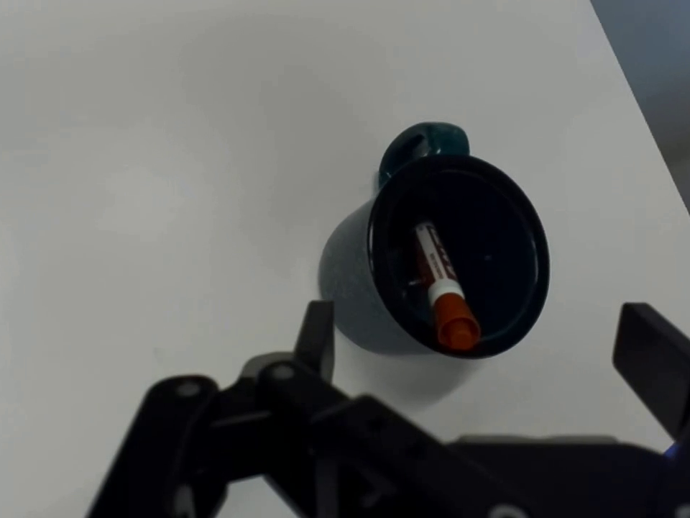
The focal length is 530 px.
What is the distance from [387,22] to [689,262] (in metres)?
0.330

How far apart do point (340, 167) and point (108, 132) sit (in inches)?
5.33

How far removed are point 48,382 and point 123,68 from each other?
0.174 meters

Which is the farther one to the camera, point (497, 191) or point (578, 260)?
point (578, 260)

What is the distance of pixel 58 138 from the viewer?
0.946 ft

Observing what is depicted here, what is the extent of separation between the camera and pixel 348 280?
27.3 centimetres

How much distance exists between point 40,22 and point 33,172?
0.085 m

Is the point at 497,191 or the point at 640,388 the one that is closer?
the point at 640,388

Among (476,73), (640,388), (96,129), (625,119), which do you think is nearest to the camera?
(640,388)

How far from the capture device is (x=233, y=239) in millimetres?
311

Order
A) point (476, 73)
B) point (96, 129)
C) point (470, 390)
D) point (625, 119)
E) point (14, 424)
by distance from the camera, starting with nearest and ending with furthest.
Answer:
1. point (14, 424)
2. point (96, 129)
3. point (470, 390)
4. point (476, 73)
5. point (625, 119)

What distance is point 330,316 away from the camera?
146 mm

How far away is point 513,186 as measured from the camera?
277 mm

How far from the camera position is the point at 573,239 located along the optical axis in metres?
0.405

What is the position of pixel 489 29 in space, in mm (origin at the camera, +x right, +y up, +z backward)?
(115, 182, -414)

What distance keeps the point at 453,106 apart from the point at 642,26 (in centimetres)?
88.4

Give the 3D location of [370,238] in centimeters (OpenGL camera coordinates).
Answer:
(1.2, 0.9, -24.1)

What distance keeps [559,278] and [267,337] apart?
227 millimetres

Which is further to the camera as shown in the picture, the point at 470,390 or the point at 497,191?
the point at 470,390

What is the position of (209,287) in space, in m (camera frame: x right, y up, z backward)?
(-0.076, -0.016, -0.301)

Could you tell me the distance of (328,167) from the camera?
1.121 feet

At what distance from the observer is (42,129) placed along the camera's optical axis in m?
0.287

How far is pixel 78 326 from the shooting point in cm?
27.5
